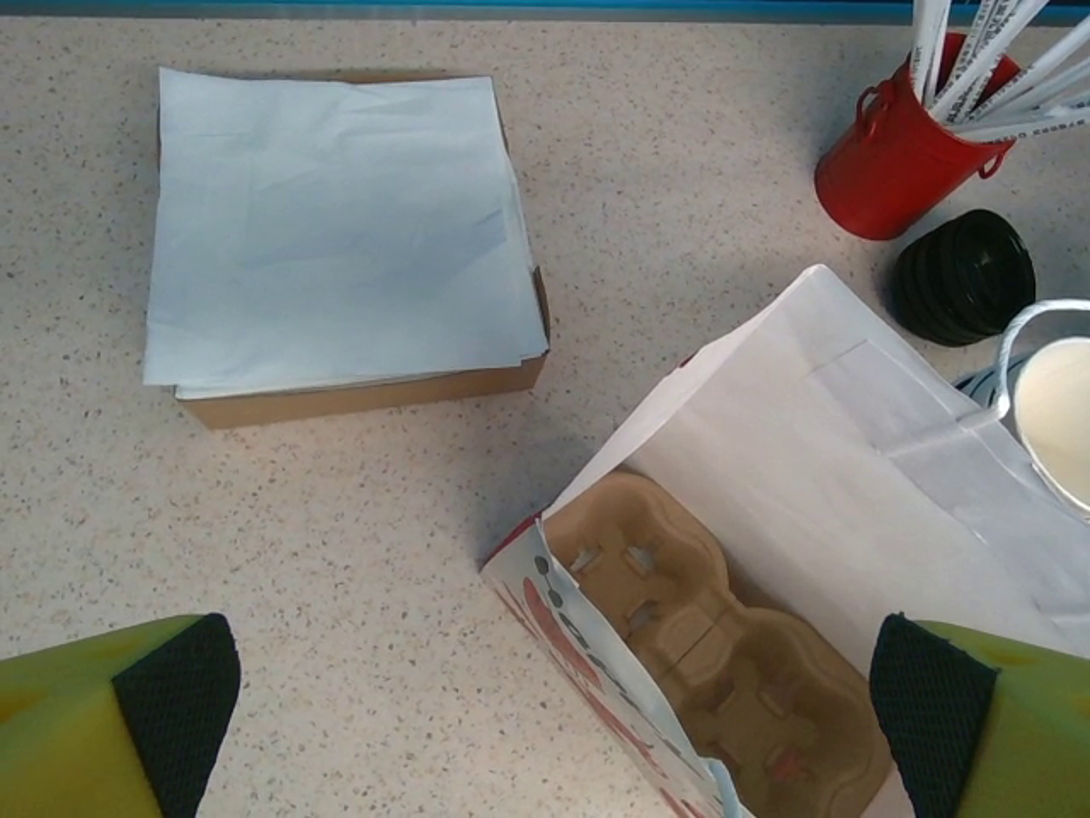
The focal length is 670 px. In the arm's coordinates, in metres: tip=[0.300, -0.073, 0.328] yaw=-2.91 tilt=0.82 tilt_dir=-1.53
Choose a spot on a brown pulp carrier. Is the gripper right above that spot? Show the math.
Brown pulp carrier: at (716, 648)
Where the gripper would land: (449, 639)
Error right in the image ≈ 0.140 m
Error up in the image ≈ -0.004 m
Image right, in the arm's axes = (cos(yaw), sin(yaw)) = (cos(-2.91), sin(-2.91)) = (-0.973, -0.230)
Image up, in the arm's axes = (-sin(yaw), cos(yaw)) = (0.230, -0.973)
Move = error right * image right + error up * image up = 0.140 * (-0.973, -0.230) + (-0.004) * (0.230, -0.973) = (-0.137, -0.028) m
Goal = tip + move = (0.300, -0.073) + (-0.137, -0.028) = (0.163, -0.101) m
Length of the move = sqrt((-0.137)^2 + (-0.028)^2) = 0.140 m
Lined up (within 0.02 m)? 0.140 >= 0.02, so no
